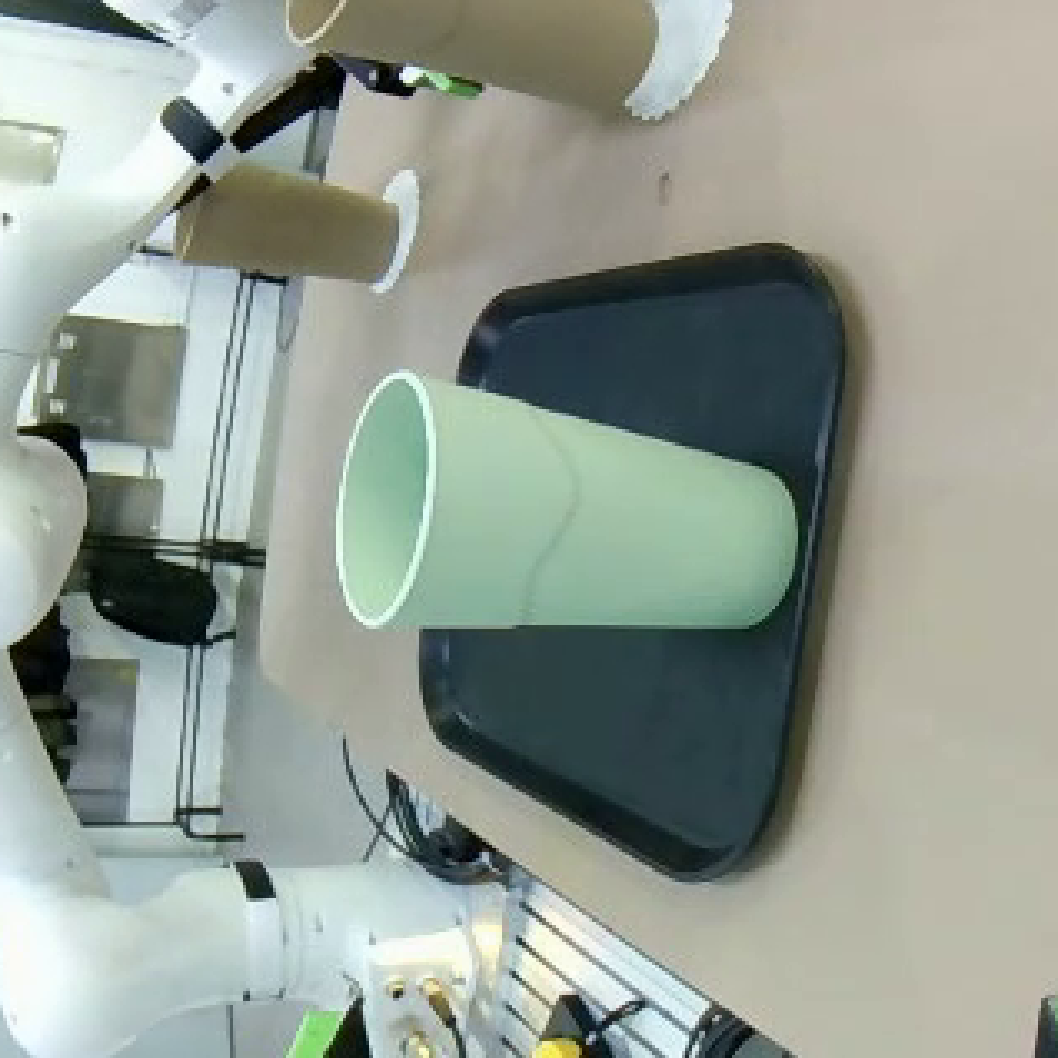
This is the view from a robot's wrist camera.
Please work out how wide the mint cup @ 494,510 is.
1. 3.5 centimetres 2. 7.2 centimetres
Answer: 2
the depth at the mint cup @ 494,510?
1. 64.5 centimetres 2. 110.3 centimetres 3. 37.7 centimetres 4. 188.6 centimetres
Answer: 3
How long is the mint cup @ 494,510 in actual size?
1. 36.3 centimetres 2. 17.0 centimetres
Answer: 2
